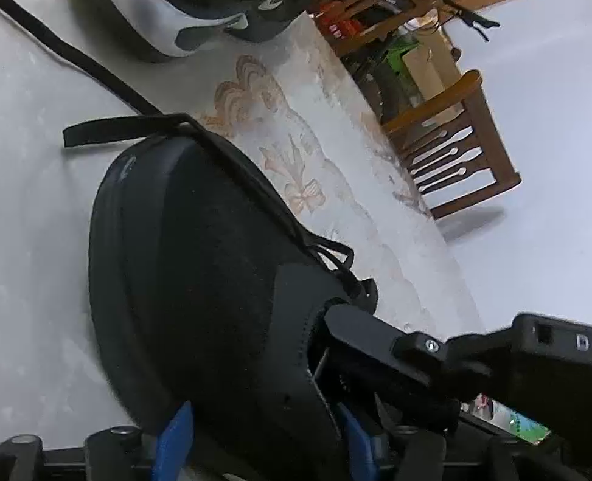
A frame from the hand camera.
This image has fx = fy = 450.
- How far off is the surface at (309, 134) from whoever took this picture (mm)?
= 410
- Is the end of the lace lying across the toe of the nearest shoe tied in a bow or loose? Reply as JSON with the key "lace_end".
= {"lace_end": "loose"}
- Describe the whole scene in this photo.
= A large black shoe is seen close up on a pale surface with a faded brown floral pattern, with black gripper parts and blue pads around it. Part of other footwear with a pale sole shows at the top edge. The view is tilted, with a wooden chair, some clutter and a pale wall in the background.
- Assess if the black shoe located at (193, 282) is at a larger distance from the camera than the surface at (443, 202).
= Nope
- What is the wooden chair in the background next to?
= The wooden chair is next to a plain pale wall.
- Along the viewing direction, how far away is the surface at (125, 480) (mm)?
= 69
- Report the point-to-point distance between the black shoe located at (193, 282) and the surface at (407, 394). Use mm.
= 82
